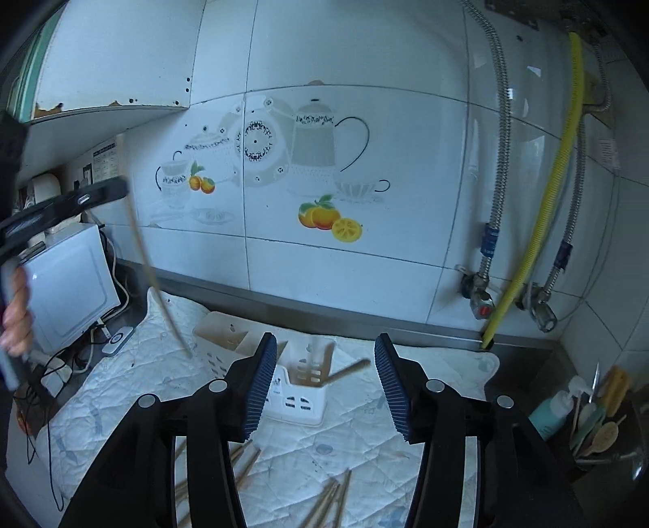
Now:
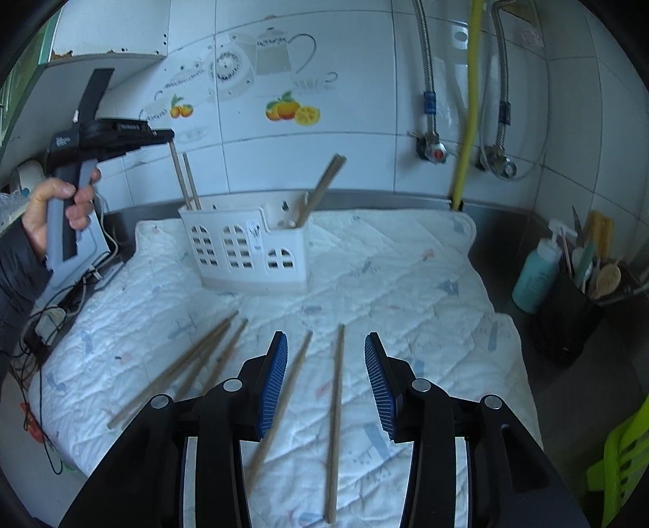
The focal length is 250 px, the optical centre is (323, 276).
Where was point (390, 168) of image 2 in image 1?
[428, 300]
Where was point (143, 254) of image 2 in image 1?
[154, 322]
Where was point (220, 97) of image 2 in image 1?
[246, 181]
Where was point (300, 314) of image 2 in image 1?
[312, 452]
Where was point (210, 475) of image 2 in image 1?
on the gripper
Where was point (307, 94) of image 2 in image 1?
[350, 203]
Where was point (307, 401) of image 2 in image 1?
out of view
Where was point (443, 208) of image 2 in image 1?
[472, 347]
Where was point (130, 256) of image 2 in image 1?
[140, 318]
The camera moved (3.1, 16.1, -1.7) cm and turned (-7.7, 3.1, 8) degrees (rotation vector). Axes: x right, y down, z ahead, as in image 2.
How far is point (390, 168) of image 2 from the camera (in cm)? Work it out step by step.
Same point in image 1: (428, 300)
Lens distortion: too large to triangulate
Depth ≈ 40.9 cm
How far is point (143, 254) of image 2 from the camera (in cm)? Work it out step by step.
Same point in image 1: (154, 322)
Lens distortion: too large to triangulate
Depth ≈ 51.5 cm
